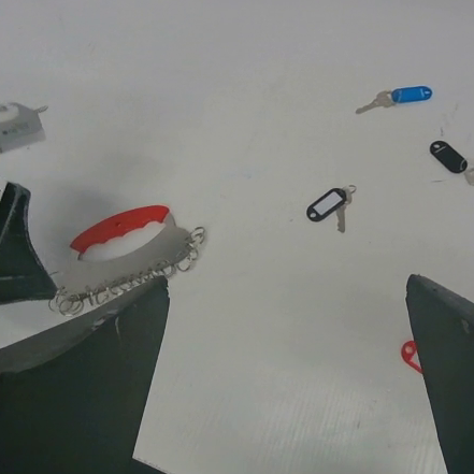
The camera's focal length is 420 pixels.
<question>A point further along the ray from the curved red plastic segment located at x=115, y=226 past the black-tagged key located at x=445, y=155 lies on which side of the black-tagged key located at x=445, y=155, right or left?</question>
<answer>right</answer>
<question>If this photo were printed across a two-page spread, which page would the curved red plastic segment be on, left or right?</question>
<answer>left</answer>
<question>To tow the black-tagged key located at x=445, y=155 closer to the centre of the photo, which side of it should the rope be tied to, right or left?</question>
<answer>left</answer>
